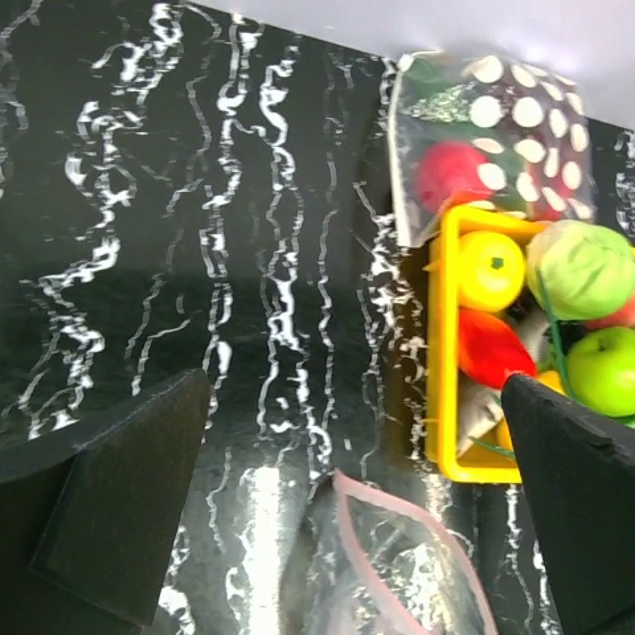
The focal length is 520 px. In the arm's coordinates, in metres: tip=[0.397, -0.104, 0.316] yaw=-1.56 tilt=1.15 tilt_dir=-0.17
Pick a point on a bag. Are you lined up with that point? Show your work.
Bag: at (488, 131)
Where the gripper would land if lowered straight down: (220, 430)
Offset right in the image ≈ 0.221 m
Offset up in the image ≈ 0.287 m
Image right, in the arm's axes = (cos(yaw), sin(yaw)) = (cos(-1.56), sin(-1.56)) = (0.011, -1.000)
Image up, in the arm's axes = (-sin(yaw), cos(yaw)) = (1.000, 0.011)
Move = offset right × image right + offset up × image up = 0.221 × (0.011, -1.000) + 0.287 × (1.000, 0.011) = (0.289, -0.218) m
New position = tip + move = (0.397, -0.104) + (0.289, -0.218) = (0.686, -0.322) m
Length of the move = √(0.289² + (-0.218)²) = 0.362 m
Lined up (within 0.02 m)? 0.362 ≥ 0.02, so no
